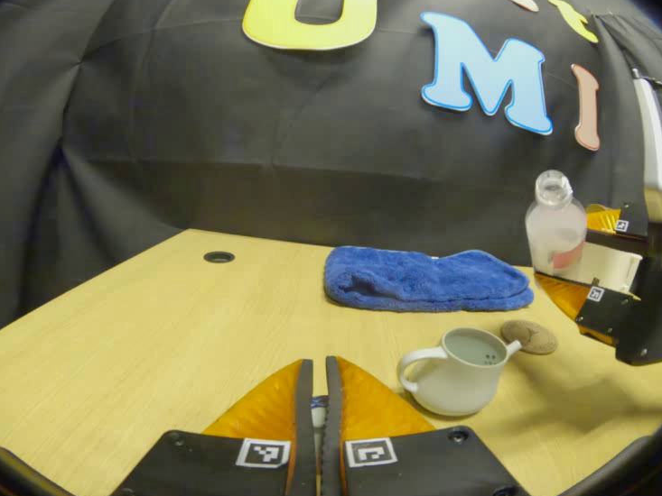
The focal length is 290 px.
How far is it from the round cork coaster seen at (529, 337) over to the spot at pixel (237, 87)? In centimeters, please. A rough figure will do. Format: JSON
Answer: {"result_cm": 75}
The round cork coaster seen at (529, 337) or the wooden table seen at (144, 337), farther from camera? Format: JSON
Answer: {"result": "round cork coaster"}
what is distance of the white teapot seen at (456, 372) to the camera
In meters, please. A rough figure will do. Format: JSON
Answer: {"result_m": 0.19}
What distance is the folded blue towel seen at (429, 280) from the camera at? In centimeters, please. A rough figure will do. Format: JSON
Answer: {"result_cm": 45}
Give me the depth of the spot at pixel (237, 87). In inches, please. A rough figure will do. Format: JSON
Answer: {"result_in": 20}
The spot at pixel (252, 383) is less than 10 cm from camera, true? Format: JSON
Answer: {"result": false}
